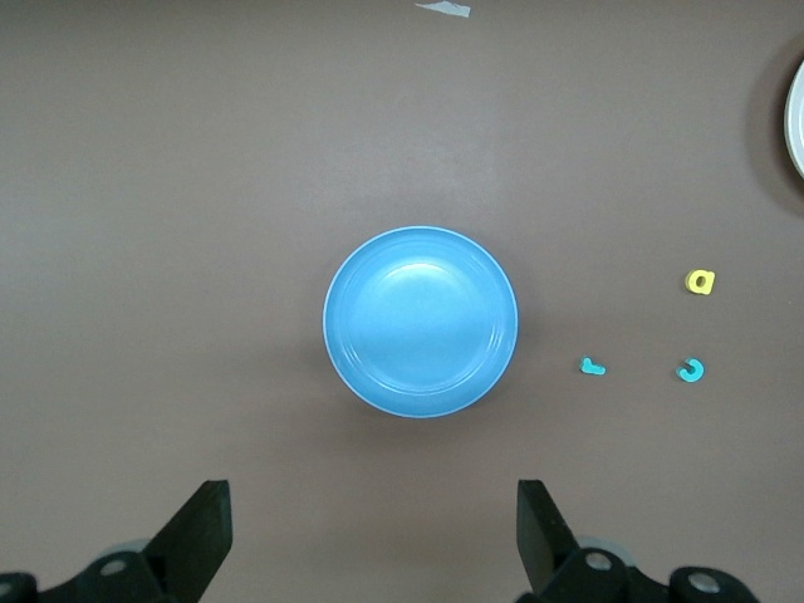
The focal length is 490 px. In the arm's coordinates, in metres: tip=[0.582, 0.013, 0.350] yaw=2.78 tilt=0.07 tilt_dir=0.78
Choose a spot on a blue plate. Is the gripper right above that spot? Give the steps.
Blue plate: at (420, 307)
Where the gripper would land: (406, 315)
Offset right in the image ≈ 0.015 m
Offset up in the image ≈ 0.008 m
Image right, in the arm's axes = (cos(yaw), sin(yaw)) = (cos(2.78), sin(2.78)) = (-0.935, 0.354)
Image up, in the arm's axes = (-sin(yaw), cos(yaw)) = (-0.354, -0.935)
Move = offset right × image right + offset up × image up = 0.015 × (-0.935, 0.354) + 0.008 × (-0.354, -0.935) = (-0.017, -0.002) m
Goal = tip + move = (0.582, 0.013) + (-0.017, -0.002) = (0.565, 0.011) m
Length of the move = √((-0.017)² + (-0.002)²) = 0.017 m
Lined up (within 0.02 m)? 0.017 < 0.02, so yes
